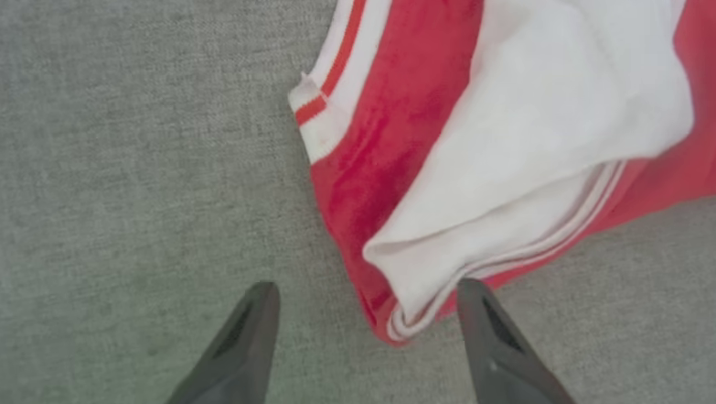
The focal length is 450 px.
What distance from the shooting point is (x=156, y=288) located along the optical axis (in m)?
0.13

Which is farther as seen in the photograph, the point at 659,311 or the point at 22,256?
the point at 659,311

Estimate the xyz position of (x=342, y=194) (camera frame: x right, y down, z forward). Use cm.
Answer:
(-0.4, -0.2, 12.9)

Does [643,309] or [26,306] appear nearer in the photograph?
[26,306]

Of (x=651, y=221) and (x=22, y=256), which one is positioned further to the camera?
(x=651, y=221)

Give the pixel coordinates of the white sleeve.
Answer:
(569, 112)

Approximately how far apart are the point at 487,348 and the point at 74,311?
115mm

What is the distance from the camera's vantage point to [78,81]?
13.9cm

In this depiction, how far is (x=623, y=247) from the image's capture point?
0.514 feet

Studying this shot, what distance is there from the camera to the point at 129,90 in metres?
0.14

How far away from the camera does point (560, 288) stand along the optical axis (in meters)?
0.15

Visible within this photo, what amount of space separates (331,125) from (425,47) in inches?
1.43

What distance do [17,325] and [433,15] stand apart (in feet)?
0.49

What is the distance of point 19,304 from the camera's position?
0.410 ft

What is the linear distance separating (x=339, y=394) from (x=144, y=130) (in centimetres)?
9.9

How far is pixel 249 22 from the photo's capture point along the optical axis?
0.15 metres

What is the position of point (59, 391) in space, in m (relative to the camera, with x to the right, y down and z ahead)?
(-0.084, 0.053, 0.122)

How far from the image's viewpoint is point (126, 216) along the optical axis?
0.437ft
